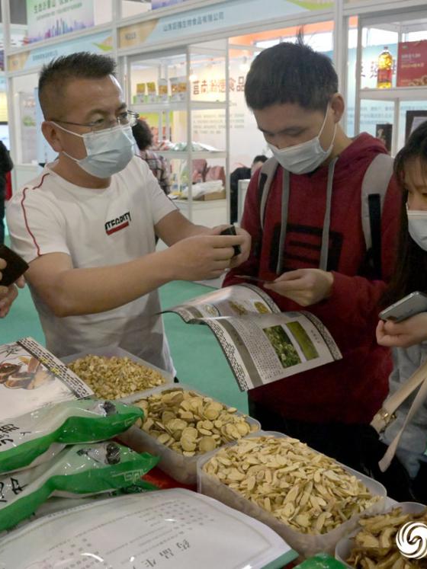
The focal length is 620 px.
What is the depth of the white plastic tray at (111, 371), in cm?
155.4
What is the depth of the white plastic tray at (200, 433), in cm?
109.3
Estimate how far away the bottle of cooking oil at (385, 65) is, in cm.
415.2
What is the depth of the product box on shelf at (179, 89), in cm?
659.6
